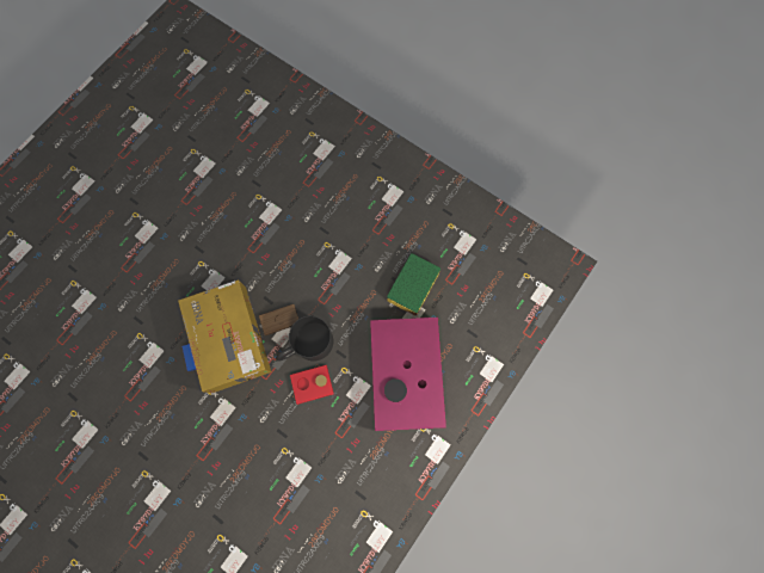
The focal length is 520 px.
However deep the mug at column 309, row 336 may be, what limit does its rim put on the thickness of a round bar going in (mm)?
76

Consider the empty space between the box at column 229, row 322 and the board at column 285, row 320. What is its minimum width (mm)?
9

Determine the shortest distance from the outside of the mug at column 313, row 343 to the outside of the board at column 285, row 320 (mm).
7

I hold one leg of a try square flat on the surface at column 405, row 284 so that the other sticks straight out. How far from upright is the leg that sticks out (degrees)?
0

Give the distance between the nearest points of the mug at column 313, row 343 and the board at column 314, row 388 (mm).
14

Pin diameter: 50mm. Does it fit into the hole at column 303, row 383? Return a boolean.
false

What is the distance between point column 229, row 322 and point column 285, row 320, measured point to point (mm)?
108

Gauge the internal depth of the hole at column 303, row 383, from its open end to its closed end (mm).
9

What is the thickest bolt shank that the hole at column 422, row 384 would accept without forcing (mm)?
16

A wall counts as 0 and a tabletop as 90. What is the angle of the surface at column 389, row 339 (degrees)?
90

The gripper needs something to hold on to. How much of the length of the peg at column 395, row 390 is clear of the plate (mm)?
11

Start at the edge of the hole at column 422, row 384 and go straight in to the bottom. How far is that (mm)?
19

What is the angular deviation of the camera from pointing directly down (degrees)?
15

